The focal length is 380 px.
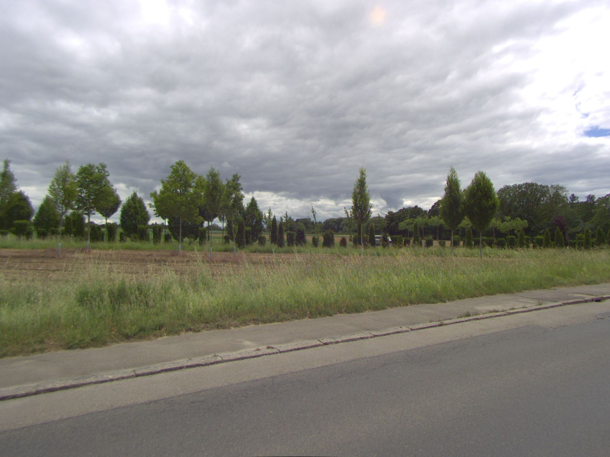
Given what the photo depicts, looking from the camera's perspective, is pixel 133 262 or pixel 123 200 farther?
pixel 123 200

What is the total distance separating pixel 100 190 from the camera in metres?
22.7

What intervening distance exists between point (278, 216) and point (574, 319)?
117 feet

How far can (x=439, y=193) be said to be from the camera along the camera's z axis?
2315cm

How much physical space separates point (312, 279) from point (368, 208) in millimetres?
12134

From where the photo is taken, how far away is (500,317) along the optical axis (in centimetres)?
723

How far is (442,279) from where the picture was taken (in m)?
9.65

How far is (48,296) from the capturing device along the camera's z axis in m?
7.03

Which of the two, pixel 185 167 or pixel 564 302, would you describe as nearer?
pixel 564 302

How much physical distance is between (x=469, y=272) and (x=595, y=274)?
6.23 metres

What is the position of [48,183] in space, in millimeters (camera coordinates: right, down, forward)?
(-13613, -2283, 19637)

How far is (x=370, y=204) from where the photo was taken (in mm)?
20113

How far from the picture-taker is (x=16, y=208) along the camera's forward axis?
3996 centimetres

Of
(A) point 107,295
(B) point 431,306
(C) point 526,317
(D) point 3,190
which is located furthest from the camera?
(D) point 3,190

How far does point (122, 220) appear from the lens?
40.3 metres

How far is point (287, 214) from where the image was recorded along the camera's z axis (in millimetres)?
41889

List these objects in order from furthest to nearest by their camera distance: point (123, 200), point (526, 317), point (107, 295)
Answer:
point (123, 200)
point (526, 317)
point (107, 295)

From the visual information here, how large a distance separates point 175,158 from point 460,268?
17.8 m

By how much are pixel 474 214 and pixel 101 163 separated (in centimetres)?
2268

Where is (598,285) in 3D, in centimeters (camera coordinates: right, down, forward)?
(900, 167, 1171)

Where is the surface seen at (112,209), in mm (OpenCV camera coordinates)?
(-21424, -2019, 41233)

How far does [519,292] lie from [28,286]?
11082mm
